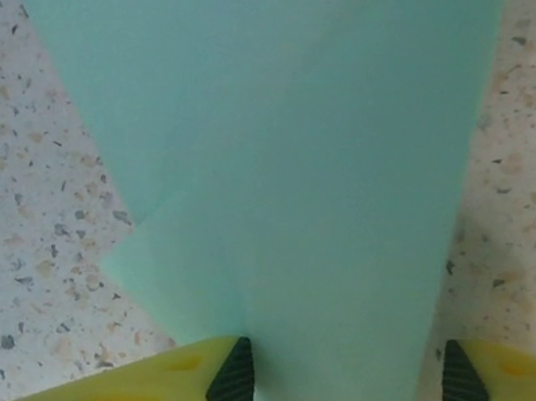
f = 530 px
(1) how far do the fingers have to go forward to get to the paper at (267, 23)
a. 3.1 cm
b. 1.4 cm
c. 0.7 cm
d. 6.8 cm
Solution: a
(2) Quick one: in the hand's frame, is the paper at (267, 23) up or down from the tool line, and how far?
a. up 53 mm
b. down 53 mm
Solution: a
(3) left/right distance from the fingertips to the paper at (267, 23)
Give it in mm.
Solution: left 15 mm
